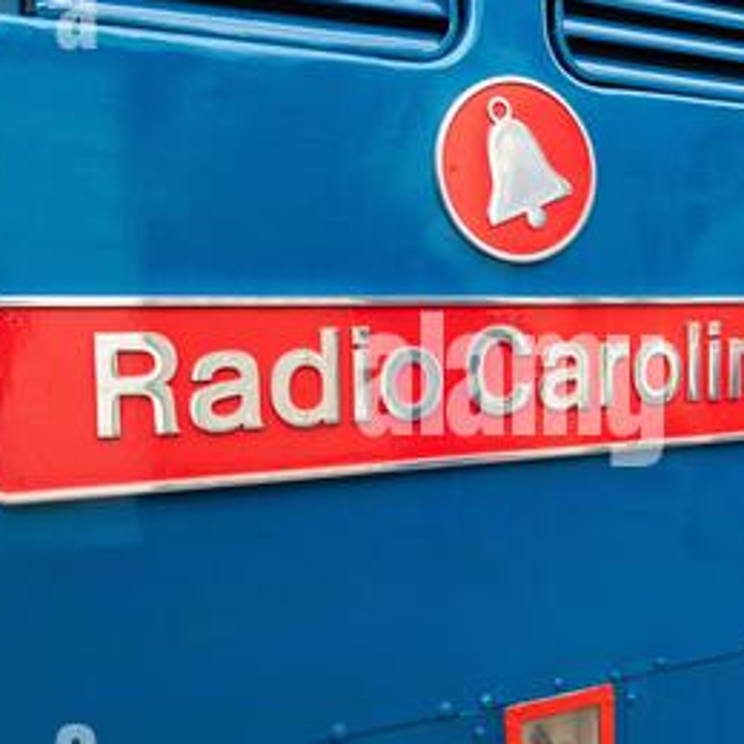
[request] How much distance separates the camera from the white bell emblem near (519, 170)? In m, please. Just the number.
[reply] 2.379
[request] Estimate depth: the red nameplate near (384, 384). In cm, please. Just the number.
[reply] 229.2
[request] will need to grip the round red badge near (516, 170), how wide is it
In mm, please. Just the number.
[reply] 250
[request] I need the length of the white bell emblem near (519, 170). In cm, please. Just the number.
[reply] 18.1
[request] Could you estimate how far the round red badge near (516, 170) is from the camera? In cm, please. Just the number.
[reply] 237.8
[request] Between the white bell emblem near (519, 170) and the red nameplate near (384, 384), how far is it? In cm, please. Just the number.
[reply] 35.1
